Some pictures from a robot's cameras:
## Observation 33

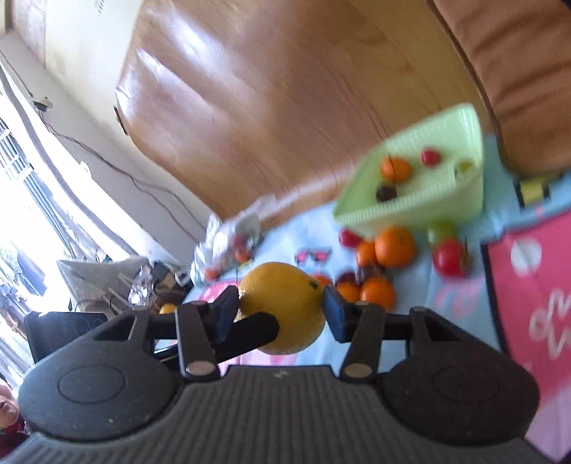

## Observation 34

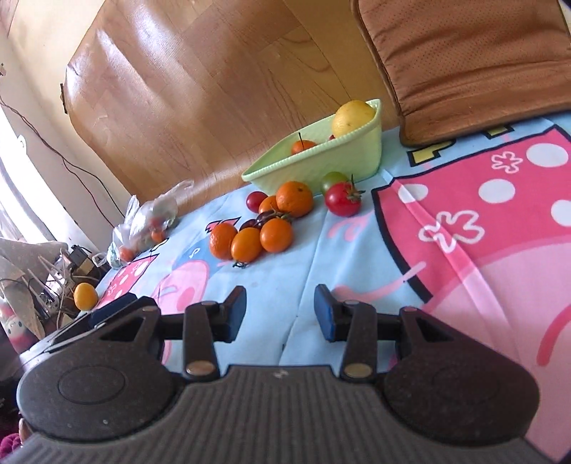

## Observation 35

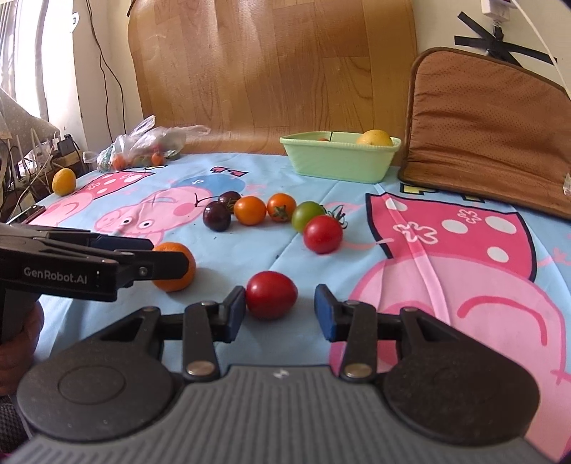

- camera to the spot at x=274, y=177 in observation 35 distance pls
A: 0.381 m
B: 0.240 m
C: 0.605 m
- A
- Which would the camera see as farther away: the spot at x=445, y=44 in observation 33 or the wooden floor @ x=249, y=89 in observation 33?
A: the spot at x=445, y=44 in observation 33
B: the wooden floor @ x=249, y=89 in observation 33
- B
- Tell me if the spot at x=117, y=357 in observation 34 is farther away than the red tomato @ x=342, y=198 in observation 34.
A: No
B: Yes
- A
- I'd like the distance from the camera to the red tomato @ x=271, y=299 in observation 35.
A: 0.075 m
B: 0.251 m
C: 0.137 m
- C
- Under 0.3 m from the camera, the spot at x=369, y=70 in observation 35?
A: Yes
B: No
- B
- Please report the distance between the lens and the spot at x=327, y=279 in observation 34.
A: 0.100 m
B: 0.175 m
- B
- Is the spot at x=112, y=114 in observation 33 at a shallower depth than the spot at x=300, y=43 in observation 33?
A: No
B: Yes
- A
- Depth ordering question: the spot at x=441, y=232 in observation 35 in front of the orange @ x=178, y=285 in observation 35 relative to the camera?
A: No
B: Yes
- A
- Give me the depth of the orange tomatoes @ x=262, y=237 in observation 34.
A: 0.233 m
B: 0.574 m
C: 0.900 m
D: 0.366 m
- A
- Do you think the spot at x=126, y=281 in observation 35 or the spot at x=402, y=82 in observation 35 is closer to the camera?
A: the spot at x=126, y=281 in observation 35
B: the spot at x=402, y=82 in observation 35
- A
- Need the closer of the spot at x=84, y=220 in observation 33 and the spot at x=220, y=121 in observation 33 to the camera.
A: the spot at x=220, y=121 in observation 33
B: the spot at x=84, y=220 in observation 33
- A
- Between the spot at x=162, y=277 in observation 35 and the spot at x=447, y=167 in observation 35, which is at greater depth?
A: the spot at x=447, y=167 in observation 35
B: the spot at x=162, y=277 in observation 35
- A
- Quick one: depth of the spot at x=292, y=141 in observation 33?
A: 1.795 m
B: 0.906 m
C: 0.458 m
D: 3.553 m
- C
